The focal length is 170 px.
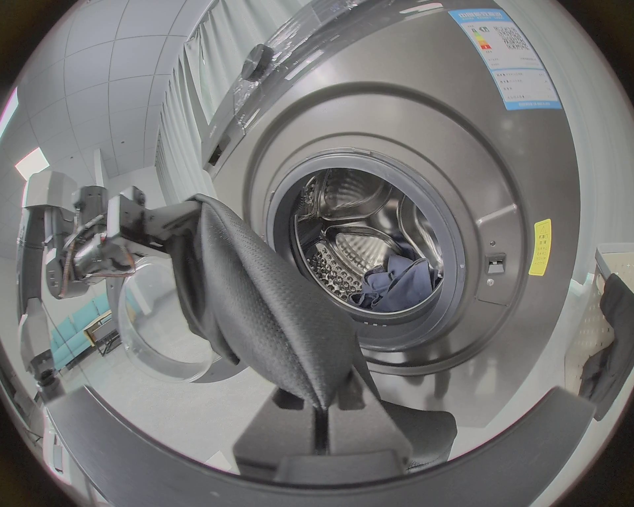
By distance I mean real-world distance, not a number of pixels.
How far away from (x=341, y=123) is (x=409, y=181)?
0.322 feet

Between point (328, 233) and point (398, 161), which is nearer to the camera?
point (398, 161)

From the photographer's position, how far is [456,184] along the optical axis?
12.5 centimetres

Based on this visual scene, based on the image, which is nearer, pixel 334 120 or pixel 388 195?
pixel 334 120

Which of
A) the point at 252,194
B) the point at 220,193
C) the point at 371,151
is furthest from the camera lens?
the point at 220,193

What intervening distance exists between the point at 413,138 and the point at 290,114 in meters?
0.153

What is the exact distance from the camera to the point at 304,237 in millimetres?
509

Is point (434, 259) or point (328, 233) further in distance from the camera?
point (328, 233)

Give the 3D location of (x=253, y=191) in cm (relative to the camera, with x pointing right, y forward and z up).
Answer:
(-12.1, 30.2, 11.6)

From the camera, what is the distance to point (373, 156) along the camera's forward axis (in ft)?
0.510

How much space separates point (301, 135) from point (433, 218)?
18.6cm

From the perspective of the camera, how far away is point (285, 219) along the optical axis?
0.321m

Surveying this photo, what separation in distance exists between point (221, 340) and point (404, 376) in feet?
1.059

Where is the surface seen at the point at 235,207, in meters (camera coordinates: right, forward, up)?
(-0.180, 0.351, 0.102)

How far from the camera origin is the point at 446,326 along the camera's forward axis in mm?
179

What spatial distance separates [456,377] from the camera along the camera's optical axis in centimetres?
19.3

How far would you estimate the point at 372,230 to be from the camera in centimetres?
50.0

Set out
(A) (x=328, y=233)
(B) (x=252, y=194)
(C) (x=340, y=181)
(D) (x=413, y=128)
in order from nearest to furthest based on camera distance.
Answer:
(D) (x=413, y=128), (B) (x=252, y=194), (C) (x=340, y=181), (A) (x=328, y=233)

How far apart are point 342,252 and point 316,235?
11.4 centimetres

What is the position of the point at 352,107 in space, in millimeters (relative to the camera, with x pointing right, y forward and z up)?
(37, 144, 153)

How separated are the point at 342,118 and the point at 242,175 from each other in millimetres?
213

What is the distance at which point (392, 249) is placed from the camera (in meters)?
0.487

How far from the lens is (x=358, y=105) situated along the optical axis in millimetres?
140
